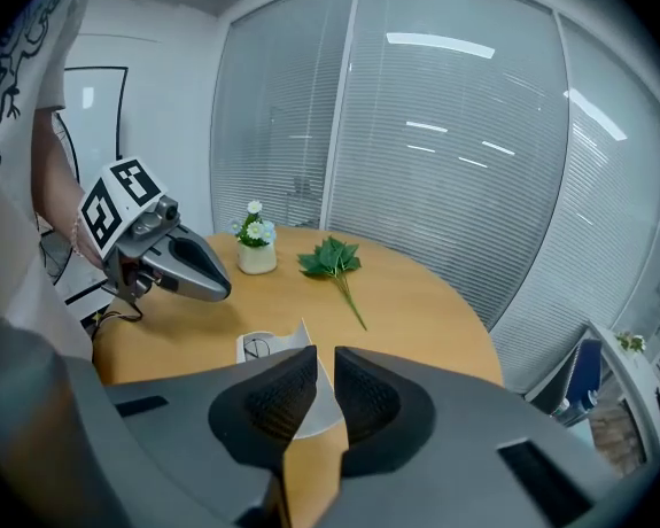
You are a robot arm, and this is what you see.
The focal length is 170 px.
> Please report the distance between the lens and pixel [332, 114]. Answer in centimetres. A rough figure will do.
Roughly 73 centimetres from the viewpoint.
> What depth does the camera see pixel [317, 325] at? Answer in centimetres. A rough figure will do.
Estimated at 34 centimetres.
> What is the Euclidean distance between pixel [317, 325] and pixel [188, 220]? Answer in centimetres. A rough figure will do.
About 155 centimetres.
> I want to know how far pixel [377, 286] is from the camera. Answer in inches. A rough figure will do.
Estimated at 20 inches.
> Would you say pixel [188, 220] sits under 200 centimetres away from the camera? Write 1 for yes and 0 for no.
1
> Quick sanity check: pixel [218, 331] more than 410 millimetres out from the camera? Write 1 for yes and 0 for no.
0
